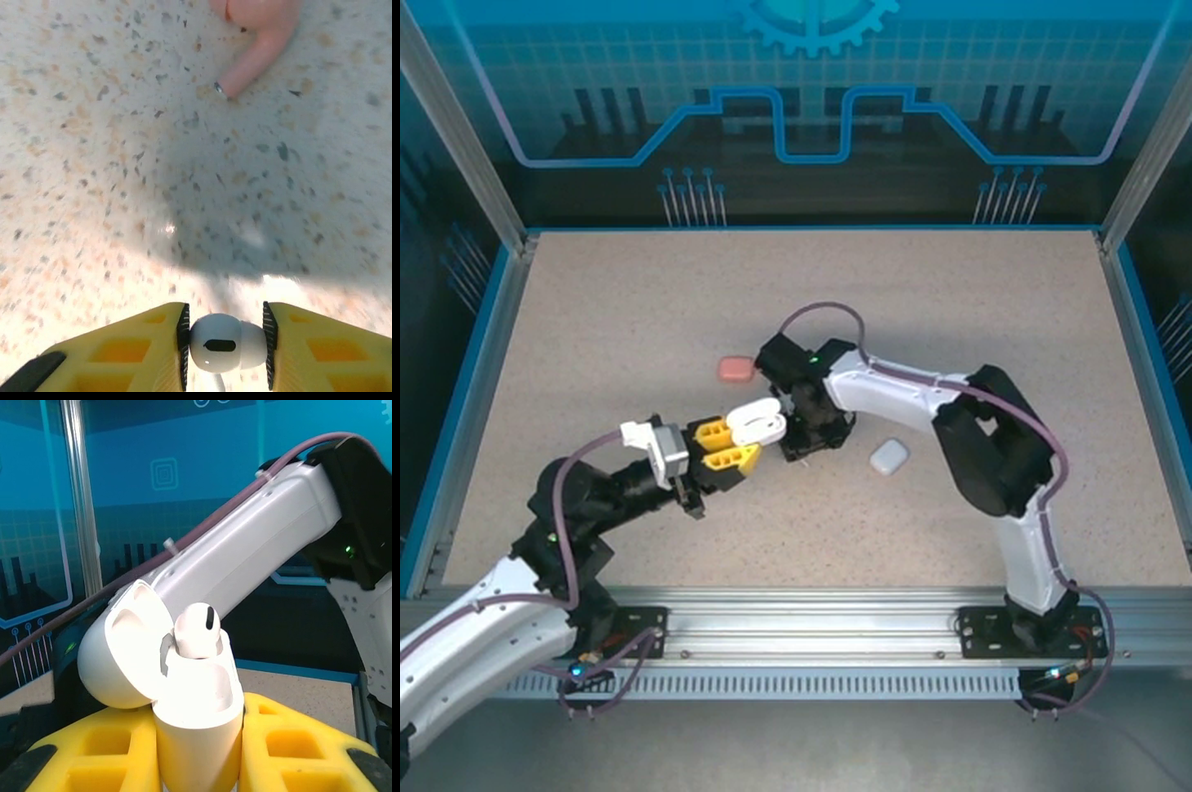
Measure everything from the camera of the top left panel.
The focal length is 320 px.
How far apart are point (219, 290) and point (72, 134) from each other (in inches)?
2.73

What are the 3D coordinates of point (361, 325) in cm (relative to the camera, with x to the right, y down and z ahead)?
(5.6, 4.4, 10.2)

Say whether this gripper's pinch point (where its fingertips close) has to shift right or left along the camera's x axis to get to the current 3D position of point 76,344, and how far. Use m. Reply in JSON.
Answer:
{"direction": "left", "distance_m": 0.034}

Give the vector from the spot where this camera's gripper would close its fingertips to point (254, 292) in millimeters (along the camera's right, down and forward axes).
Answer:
(11, -3, 14)

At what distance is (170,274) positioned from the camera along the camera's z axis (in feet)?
0.36

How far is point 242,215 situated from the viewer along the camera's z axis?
98 millimetres

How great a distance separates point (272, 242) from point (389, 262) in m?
0.04

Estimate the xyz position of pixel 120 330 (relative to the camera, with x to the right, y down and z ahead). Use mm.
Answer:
(-17, 30, 73)

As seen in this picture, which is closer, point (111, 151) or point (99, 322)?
point (111, 151)

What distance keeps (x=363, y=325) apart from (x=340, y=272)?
23mm

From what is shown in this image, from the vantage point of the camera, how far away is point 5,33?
95 mm

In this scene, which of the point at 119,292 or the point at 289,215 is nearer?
the point at 289,215

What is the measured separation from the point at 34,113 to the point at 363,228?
106 millimetres

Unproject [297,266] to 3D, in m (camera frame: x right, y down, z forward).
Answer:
(0.032, 0.023, 0.100)

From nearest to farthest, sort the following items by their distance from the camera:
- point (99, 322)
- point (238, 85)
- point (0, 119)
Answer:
point (238, 85)
point (0, 119)
point (99, 322)

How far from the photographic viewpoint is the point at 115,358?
73 mm

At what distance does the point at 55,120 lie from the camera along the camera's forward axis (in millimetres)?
101

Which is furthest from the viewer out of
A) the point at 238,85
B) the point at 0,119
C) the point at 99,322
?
the point at 99,322

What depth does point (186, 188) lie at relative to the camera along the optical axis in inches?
3.90

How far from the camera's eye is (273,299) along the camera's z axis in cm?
10.6

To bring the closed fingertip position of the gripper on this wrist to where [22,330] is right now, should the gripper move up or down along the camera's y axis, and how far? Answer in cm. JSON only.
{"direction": "down", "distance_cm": 2.0}

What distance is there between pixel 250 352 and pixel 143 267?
0.148ft

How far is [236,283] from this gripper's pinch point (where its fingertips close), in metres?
0.02

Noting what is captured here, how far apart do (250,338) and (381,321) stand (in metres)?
0.05

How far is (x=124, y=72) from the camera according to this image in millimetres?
91

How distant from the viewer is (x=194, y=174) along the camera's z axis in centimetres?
9.7

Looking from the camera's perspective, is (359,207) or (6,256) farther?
(6,256)
